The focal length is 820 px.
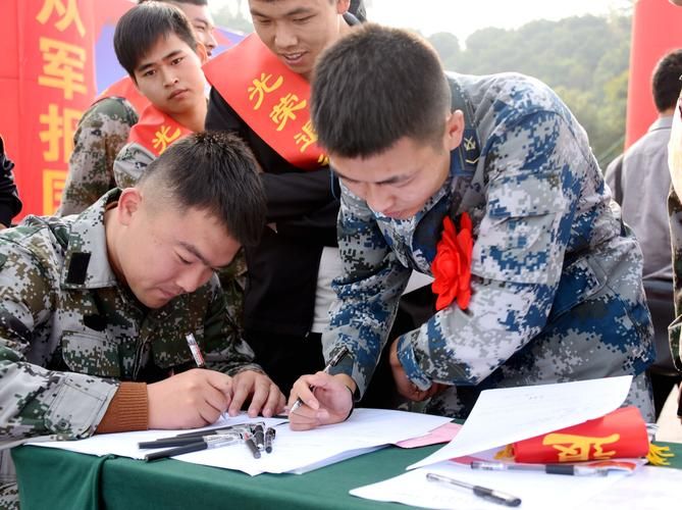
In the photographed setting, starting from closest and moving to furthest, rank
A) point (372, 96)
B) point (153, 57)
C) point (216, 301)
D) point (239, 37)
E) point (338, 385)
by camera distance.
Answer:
point (372, 96)
point (338, 385)
point (216, 301)
point (153, 57)
point (239, 37)

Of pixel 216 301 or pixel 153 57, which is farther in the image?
pixel 153 57

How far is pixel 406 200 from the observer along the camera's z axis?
1.25 meters

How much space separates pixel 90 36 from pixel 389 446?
12.8 feet

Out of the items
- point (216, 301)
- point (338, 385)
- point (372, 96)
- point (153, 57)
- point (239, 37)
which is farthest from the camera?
point (239, 37)

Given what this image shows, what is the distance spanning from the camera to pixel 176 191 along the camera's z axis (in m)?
1.63

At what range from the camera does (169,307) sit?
1.79 meters

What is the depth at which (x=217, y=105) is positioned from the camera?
6.76ft

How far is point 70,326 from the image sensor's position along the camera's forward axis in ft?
5.15

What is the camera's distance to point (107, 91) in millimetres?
3264

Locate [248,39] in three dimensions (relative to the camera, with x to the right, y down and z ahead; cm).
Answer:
(-24, -57, 217)

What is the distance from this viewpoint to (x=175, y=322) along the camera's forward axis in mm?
1792

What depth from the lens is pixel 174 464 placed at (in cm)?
112

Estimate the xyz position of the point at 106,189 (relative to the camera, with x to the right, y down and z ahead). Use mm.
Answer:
(-759, -213, 2662)

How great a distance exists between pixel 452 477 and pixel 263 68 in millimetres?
1336

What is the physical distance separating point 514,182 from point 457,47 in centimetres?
1987

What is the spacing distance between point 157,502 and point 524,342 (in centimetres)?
60

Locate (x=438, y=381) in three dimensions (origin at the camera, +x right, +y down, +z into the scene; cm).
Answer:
(16, 21, 136)

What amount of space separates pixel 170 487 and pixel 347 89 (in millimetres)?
601

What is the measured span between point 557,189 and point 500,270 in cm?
15

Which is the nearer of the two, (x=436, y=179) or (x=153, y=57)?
(x=436, y=179)

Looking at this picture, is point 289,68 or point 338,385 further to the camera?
point 289,68

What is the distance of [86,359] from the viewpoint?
1.58 m
